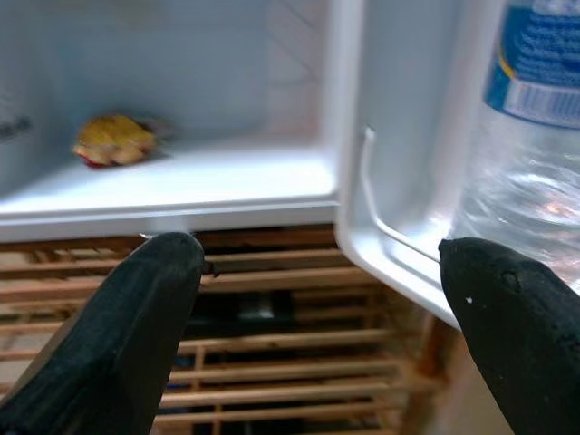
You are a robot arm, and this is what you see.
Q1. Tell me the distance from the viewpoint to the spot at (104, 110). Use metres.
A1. The depth is 0.482 m.

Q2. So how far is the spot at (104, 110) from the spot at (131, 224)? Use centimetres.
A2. Roughly 21.9 cm.

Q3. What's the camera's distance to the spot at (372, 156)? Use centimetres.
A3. It's 18.8 cm away.

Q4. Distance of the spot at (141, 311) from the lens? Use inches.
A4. It's 2.5 in away.

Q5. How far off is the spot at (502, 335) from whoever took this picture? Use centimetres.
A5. The spot at (502, 335) sits about 7.4 cm away.

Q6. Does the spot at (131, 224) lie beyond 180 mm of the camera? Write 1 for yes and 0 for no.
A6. 1

